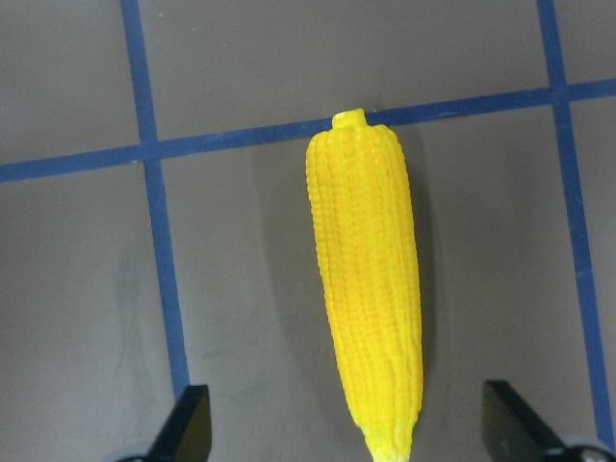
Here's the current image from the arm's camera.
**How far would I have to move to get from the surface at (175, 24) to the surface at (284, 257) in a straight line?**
14.5 cm.

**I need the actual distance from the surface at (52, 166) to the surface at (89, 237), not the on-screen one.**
4.5 cm.

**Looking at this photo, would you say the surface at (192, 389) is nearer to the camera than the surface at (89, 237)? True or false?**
True.

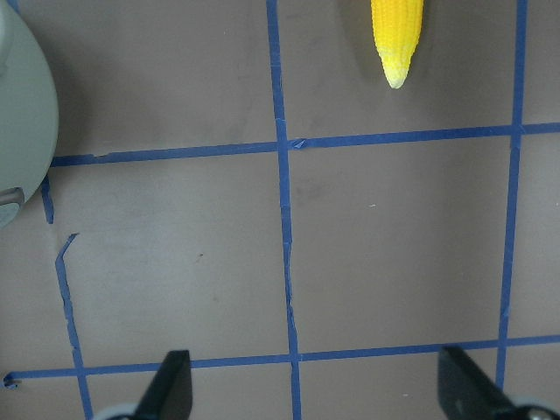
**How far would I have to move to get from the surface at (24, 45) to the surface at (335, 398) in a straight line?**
47.8 cm.

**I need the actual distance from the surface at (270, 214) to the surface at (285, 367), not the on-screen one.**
17.8 cm.

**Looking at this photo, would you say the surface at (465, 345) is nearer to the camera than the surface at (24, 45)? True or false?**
False.

